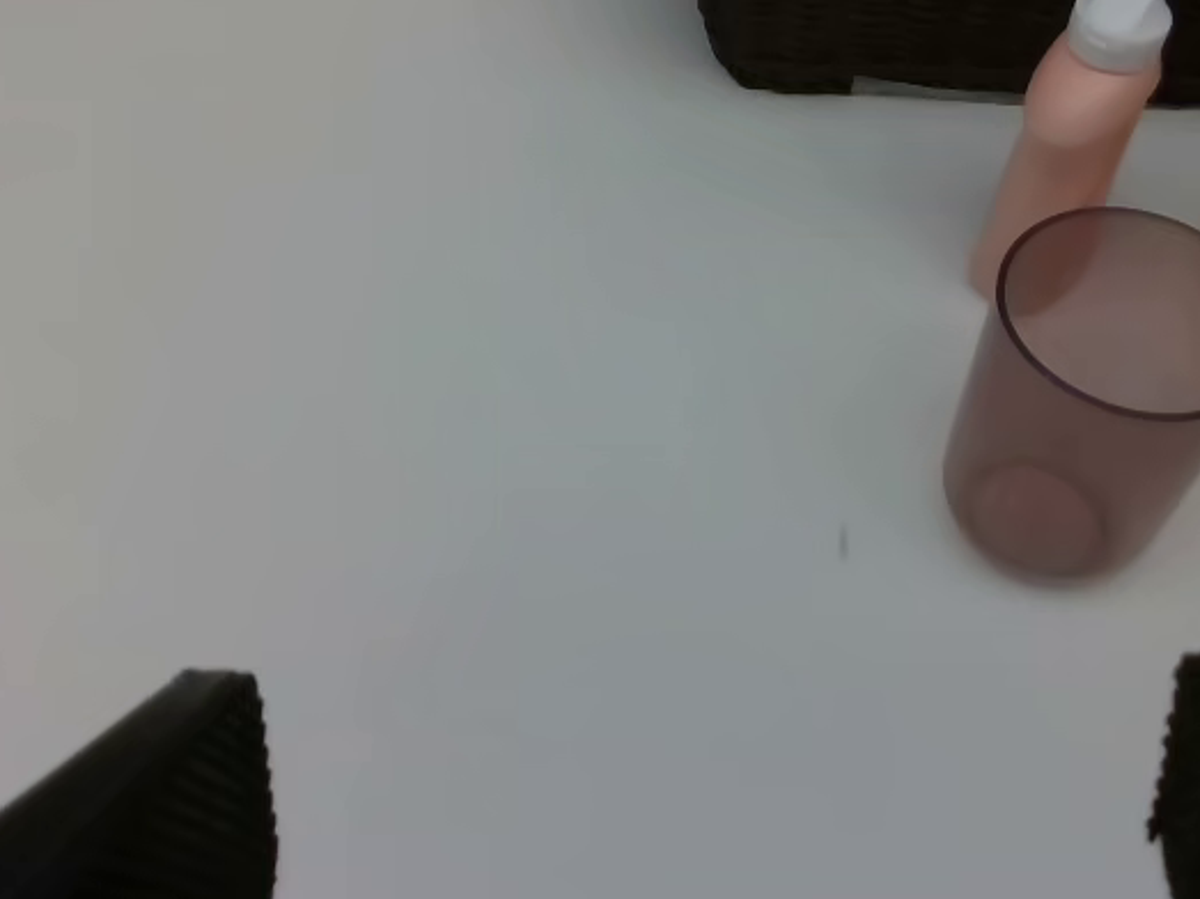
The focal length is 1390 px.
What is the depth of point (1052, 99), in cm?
41.0
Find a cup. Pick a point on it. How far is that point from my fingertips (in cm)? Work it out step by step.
Where the fingertips would meet: at (715, 706), depth ≈ 12.4 cm
Cup: at (1127, 347), depth ≈ 38.0 cm
Ahead = object depth - fingertip depth = 38.0 - 12.4 = 25.6 cm
Right of the fingertips ≈ 11.9 cm
Down from the fingertips ≈ -3.6 cm
Distance = √(ahead² + right² + down²) = √(25.6² + 11.9² + (-3.6)²) = 28.5 cm
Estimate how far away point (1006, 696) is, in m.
0.391
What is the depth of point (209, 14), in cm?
53.4
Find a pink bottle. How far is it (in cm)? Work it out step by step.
Location: (1091, 88)
Edge pixels: (1023, 109), (1122, 152)
Size in pixels = √((1122 - 1023)² + (152 - 109)²) = 108 px
Physical size ≈ 3.3 cm
Distance from the camera = focal length · physical size / size in pixels = 1390 · 3.3 / 108 = 42.5 cm
